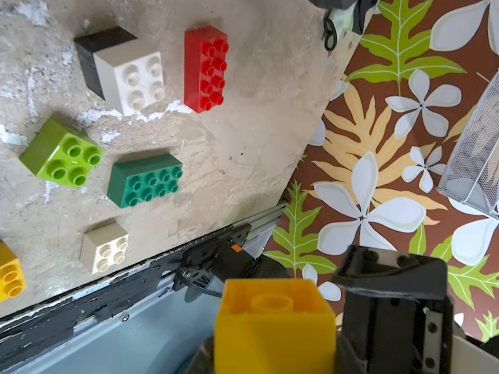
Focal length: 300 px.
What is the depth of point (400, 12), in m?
0.683
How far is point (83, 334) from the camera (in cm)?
33.2
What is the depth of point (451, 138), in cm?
65.3
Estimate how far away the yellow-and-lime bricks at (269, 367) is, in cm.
8.0
